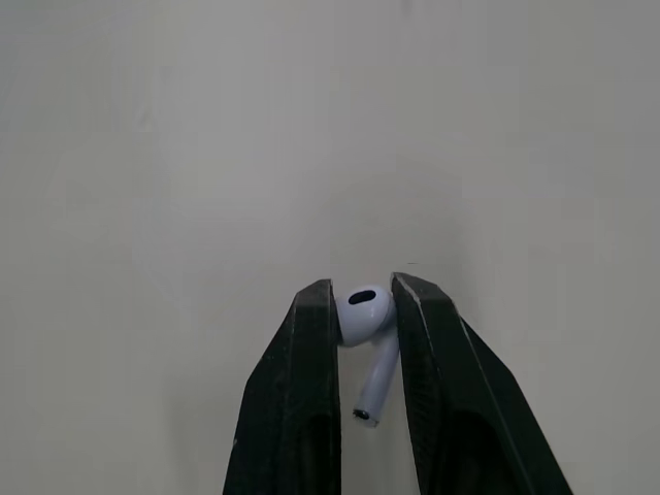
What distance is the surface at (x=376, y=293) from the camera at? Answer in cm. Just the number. 9.3
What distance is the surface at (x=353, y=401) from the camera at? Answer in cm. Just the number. 9.7
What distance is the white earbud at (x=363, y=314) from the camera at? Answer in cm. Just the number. 9.1
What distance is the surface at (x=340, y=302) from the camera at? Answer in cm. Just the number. 9.0
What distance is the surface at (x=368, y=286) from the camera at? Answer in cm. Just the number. 9.4
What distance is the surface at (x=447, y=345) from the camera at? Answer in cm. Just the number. 6.9
